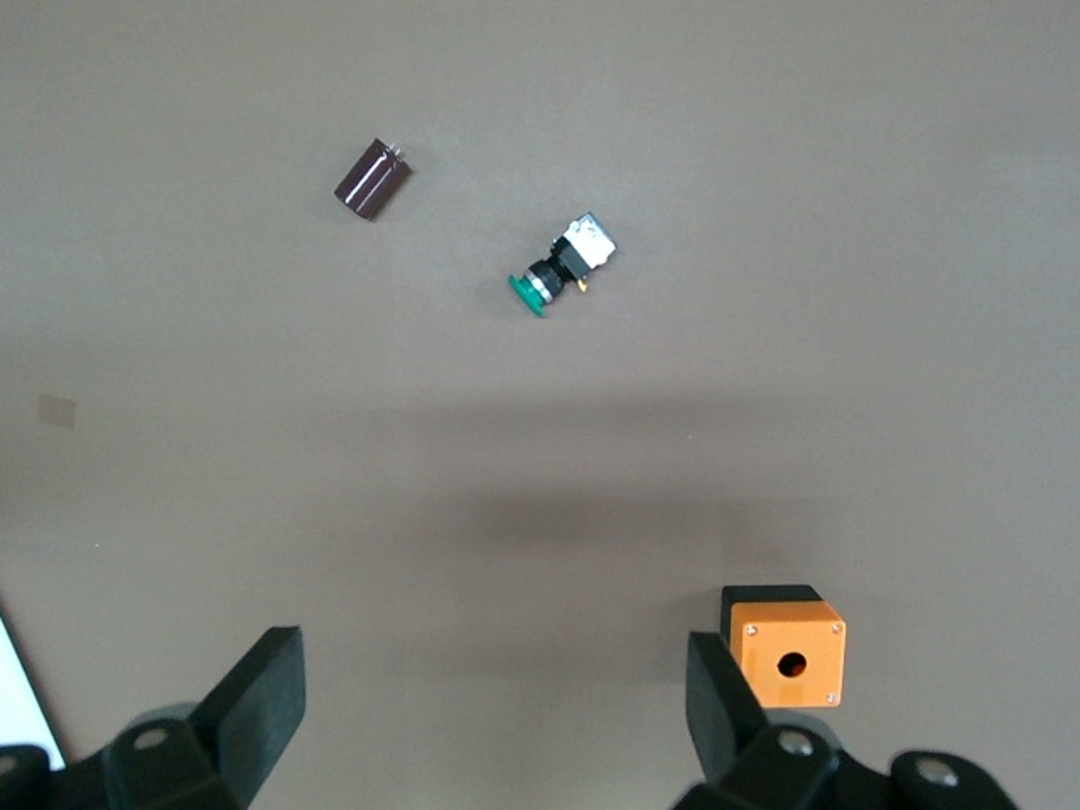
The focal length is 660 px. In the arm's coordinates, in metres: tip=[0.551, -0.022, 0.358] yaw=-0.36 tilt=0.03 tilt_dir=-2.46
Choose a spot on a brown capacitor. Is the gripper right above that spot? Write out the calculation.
Brown capacitor: pixel (380, 169)
Spot straight below the gripper: (534, 417)
Offset right in the picture ≈ -0.106 m
Offset up in the picture ≈ 0.185 m
Picture right, in the arm's axes = (cos(yaw), sin(yaw)) = (cos(-0.36), sin(-0.36)) = (0.936, -0.352)
Picture up, in the arm's axes = (-sin(yaw), cos(yaw)) = (0.352, 0.936)
Move = offset right × picture right + offset up × picture up = -0.106 × (0.936, -0.352) + 0.185 × (0.352, 0.936) = (-0.034, 0.210) m
Target = tip + move = (0.551, -0.022) + (-0.034, 0.210) = (0.517, 0.188) m
Distance to move = √((-0.034)² + 0.210²) = 0.213 m
Lined up (within 0.02 m)? 0.213 ≥ 0.02, so no
